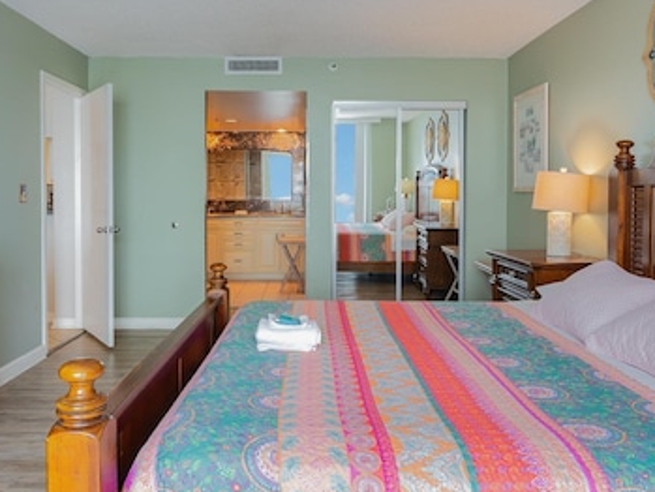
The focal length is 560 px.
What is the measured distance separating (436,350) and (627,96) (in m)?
2.11

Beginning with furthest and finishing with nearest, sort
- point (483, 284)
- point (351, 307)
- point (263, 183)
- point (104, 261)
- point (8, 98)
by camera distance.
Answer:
point (263, 183) → point (483, 284) → point (104, 261) → point (8, 98) → point (351, 307)

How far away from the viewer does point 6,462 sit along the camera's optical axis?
2628 millimetres

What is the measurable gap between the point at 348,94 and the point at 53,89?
97.7 inches

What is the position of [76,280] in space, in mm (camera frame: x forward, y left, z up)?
(5070, 2322, -311)

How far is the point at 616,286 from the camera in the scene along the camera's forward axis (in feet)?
7.64

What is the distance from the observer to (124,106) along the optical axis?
492 cm

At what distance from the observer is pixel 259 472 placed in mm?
1173

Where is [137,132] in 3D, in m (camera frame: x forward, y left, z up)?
(4.95, 1.73, 1.04)

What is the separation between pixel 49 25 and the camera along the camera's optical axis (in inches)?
155

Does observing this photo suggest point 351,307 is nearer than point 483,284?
Yes

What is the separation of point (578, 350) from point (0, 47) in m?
3.71

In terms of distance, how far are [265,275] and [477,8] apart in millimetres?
4923

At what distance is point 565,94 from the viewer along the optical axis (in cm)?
393

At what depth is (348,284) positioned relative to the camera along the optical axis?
5603 millimetres

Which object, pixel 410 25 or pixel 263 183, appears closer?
pixel 410 25

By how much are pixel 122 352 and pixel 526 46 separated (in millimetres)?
4117

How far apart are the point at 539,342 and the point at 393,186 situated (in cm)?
327

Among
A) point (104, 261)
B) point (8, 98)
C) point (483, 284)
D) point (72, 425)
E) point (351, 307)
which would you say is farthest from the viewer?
point (483, 284)

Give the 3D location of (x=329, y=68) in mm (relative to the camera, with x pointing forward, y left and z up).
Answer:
(4999, -10, 1620)

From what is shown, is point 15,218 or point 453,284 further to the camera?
point 453,284

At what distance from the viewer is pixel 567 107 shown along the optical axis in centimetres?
391

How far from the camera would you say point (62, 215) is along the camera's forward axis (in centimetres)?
521
